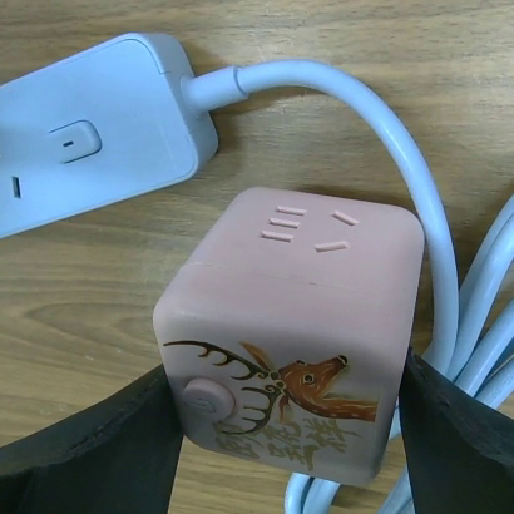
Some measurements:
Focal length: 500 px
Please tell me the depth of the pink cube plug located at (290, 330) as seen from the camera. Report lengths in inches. about 4.0 inches
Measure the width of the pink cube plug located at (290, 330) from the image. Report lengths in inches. about 2.1 inches
